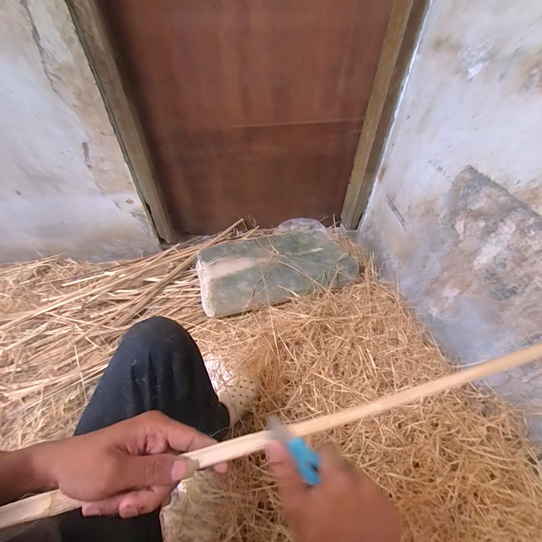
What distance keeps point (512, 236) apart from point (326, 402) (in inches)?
23.00

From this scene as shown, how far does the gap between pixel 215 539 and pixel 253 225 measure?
1.091m

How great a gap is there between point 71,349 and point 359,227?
1.237m

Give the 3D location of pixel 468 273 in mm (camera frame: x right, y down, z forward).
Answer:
(494, 5, 693)

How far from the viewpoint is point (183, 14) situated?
0.883m

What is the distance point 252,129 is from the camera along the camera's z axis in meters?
1.099

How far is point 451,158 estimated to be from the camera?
0.728 meters

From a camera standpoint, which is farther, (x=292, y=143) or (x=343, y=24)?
(x=292, y=143)

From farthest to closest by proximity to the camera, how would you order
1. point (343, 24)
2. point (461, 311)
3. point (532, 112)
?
point (343, 24), point (461, 311), point (532, 112)

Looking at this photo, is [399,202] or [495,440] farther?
[399,202]

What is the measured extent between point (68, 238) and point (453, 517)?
1432mm

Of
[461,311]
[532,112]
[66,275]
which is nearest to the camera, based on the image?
[532,112]

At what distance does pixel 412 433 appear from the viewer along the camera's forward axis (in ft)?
1.943

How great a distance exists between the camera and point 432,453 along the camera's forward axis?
54.3cm

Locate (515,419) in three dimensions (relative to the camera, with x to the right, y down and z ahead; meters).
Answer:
(0.474, 0.288, 0.536)

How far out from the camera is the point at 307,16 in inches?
33.40

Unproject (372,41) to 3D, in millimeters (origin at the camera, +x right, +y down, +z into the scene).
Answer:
(324, -734, 884)

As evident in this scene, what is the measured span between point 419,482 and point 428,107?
932mm

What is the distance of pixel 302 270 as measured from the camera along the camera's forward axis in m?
1.043

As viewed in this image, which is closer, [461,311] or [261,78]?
[461,311]

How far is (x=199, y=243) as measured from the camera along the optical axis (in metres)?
1.299

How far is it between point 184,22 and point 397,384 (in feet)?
4.222

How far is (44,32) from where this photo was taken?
2.334 ft
